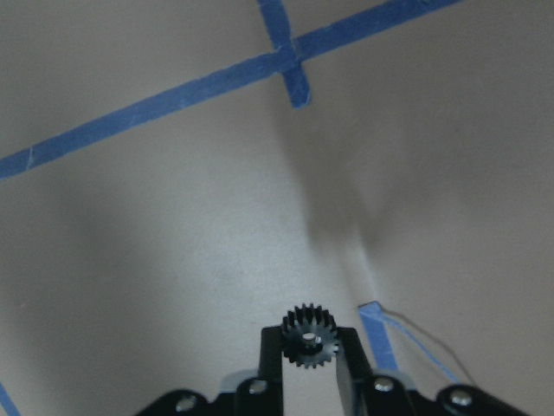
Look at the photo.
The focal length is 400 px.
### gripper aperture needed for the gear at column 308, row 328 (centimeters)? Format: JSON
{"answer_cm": 2.0}

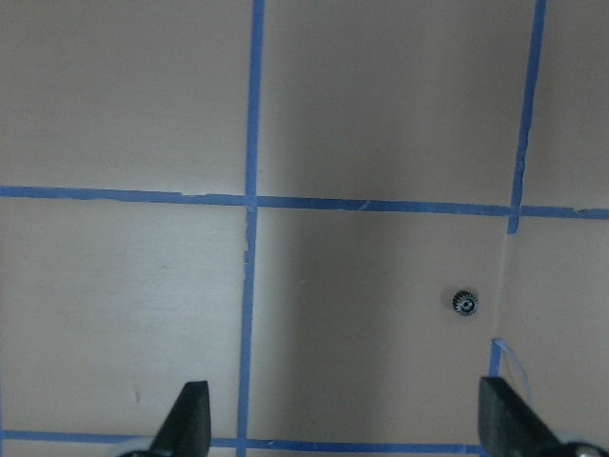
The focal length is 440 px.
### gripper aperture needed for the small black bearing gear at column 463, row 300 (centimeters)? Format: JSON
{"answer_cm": 2.3}

